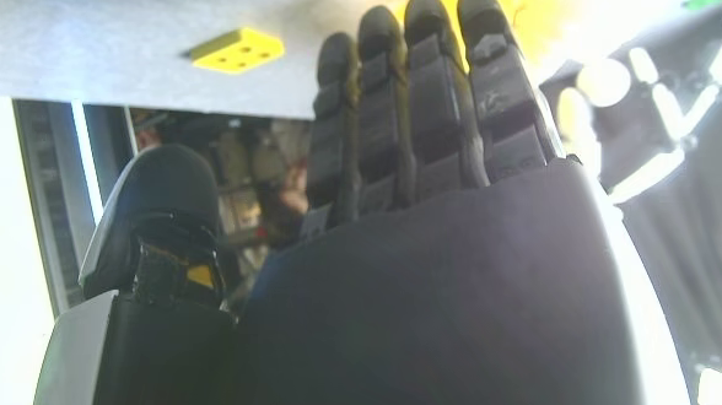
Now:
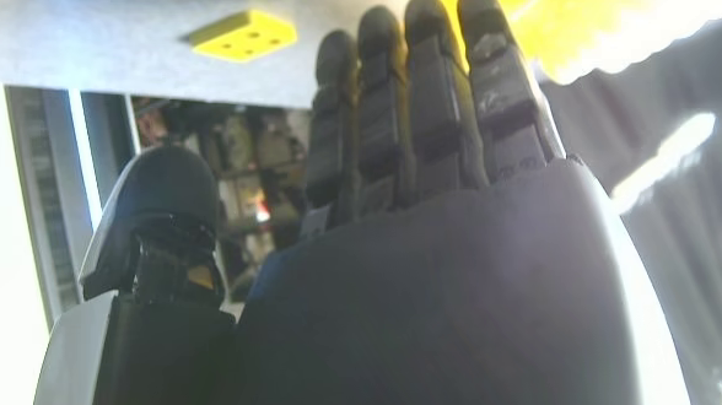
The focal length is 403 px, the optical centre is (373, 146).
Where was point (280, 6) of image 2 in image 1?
[269, 24]
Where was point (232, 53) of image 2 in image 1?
[227, 66]
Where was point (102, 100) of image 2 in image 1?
[104, 114]
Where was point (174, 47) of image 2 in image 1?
[176, 62]
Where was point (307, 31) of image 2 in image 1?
[293, 45]
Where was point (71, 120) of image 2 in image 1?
[75, 131]
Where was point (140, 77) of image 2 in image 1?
[143, 90]
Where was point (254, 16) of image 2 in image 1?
[246, 33]
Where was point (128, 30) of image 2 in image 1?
[136, 48]
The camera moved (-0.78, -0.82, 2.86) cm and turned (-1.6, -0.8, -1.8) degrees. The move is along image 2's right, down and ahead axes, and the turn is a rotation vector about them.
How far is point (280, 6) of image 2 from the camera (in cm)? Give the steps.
Same point in image 1: (269, 24)
Lens distortion: small
Without the rotation = (269, 24) rotated by (1.6, 0.8, 1.8) degrees = (278, 9)
Parallax in y = 9 − 6 = 3 px, too small to triangulate
Depth by eye ≈ 20.0 cm
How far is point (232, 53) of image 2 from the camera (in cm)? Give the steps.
Same point in image 1: (227, 66)
Lens distortion: small
Without the rotation = (227, 66) rotated by (1.6, 0.8, 1.8) degrees = (235, 50)
Parallax in x = 235 − 232 = 3 px, too small to triangulate
Depth by eye ≈ 22.3 cm
